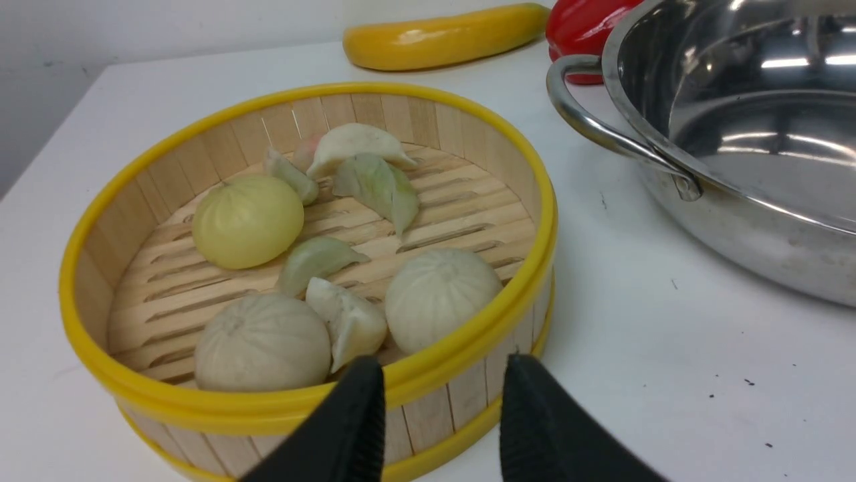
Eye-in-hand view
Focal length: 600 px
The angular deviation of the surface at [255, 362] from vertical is 53 deg.
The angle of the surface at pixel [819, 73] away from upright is 27 deg.
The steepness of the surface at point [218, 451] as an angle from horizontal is 90 deg.
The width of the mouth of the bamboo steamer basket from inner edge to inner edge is 8.6 inches.
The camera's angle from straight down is 48 deg.
